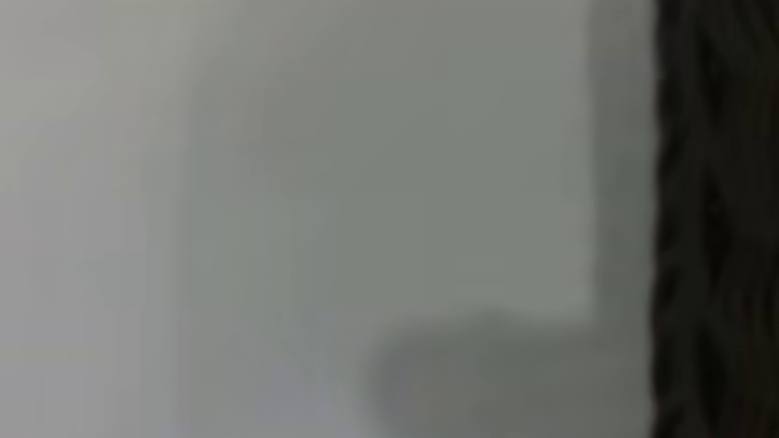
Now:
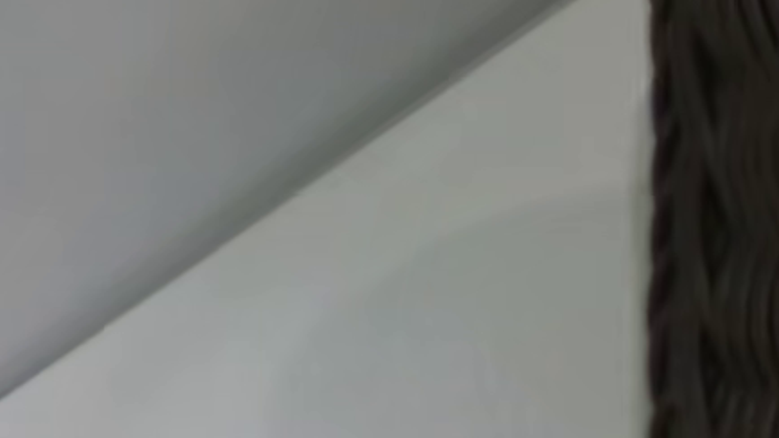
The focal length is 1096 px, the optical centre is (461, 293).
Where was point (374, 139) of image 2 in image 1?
out of view
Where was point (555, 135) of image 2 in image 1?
out of view
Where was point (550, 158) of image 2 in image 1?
out of view
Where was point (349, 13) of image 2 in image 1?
out of view
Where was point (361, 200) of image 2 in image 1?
out of view
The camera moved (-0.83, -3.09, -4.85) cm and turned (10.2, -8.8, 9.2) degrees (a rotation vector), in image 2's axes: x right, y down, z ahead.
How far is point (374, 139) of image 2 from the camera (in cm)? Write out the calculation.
Same point in image 1: out of view, so can't triangulate
Depth by eye ≈ 39.3 cm
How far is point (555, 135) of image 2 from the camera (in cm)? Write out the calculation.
Same point in image 1: out of view, so can't triangulate
Depth by eye ≈ 35.2 cm
